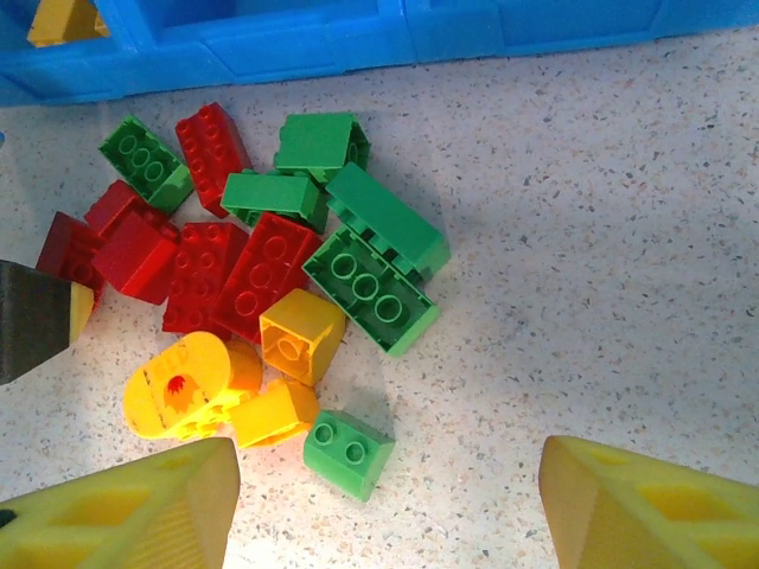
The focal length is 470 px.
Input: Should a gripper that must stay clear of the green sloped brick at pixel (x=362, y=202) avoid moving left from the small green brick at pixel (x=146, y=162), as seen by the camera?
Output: no
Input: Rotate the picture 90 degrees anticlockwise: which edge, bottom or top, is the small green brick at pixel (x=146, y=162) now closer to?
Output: bottom
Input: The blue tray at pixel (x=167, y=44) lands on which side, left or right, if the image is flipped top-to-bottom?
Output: left
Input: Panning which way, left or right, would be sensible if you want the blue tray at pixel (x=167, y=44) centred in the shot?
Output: left
